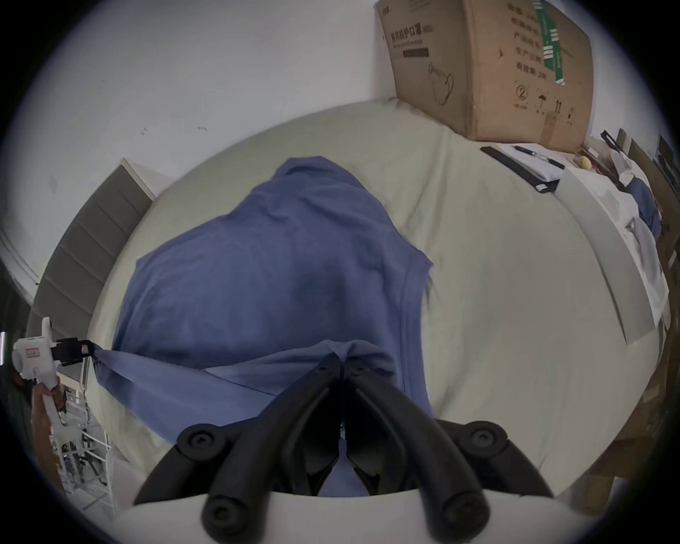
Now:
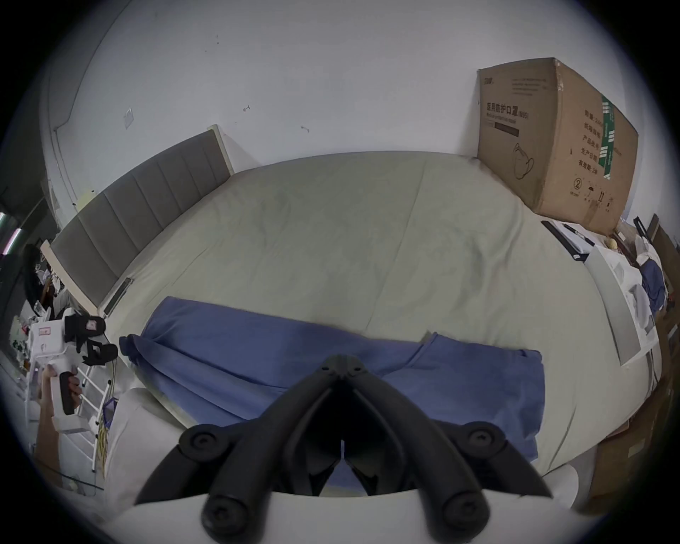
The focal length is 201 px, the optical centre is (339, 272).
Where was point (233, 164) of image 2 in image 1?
[152, 189]
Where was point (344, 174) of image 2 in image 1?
[234, 166]
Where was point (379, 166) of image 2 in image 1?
[273, 142]
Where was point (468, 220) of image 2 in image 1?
[361, 176]
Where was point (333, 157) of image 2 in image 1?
[234, 147]
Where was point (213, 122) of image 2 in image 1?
[121, 157]
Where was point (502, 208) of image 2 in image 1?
[420, 145]
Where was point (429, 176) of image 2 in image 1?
[325, 134]
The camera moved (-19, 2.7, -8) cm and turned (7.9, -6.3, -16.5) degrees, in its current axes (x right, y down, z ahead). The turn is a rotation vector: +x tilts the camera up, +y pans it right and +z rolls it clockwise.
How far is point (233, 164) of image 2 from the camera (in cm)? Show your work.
Match in image 1: (152, 189)
Lens distortion: too large to triangulate
Depth ≈ 113.0 cm
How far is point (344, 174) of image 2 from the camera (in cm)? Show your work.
Match in image 1: (234, 166)
Lens distortion: too large to triangulate
Depth ≈ 67.9 cm
